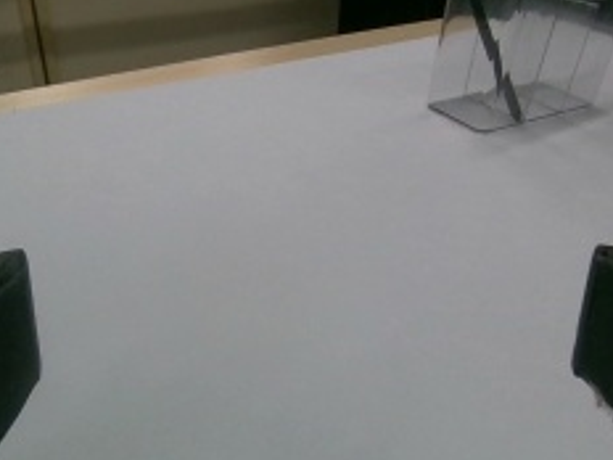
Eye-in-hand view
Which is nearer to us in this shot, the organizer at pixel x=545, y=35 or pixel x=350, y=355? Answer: Closer: pixel x=350, y=355
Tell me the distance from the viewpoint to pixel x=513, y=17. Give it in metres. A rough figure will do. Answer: Roughly 0.38 m from the viewpoint.
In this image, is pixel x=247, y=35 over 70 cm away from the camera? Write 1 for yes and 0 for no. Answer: 1
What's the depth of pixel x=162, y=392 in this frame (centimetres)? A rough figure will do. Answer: Somewhere near 21 cm.
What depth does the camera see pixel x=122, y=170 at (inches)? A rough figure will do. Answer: Its depth is about 13 in.
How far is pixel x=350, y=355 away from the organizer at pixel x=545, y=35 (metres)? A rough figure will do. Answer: That's roughly 0.28 m.
